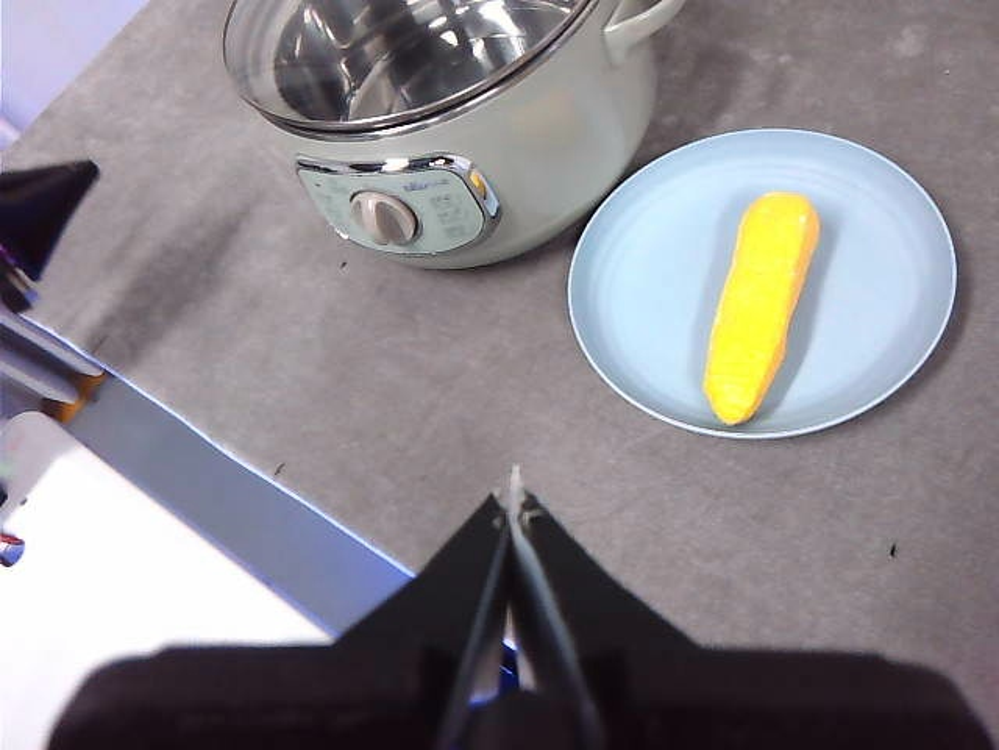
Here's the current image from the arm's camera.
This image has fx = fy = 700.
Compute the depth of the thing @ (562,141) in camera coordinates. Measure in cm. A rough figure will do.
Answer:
About 38 cm.
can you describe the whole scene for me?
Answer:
a dark gripper points over a grey tabletop, with a light blue plate holding a long yellow piece of food that looks like corn. next to the plate is a pale electric pot with a shiny metal inside and a dial on its front. past the table's edge on the left there's a bright white area and part of some other dark equipment.
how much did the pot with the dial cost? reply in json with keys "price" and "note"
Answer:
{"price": null, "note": "can't tell the price from the photo"}
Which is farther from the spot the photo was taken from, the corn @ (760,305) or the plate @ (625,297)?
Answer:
The plate.
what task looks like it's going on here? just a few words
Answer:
probably a robot cooking or food-moving task
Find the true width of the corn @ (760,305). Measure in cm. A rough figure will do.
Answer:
About 4 cm.
